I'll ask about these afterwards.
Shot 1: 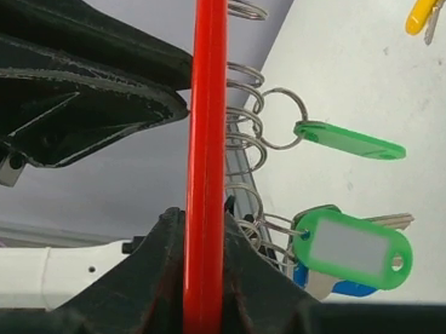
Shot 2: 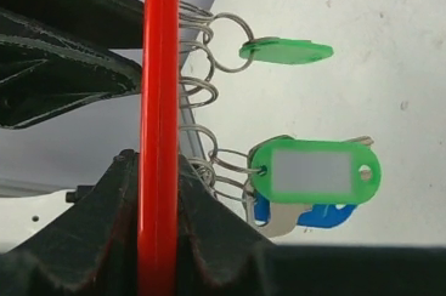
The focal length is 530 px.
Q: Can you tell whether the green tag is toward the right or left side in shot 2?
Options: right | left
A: right
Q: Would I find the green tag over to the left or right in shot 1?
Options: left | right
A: right
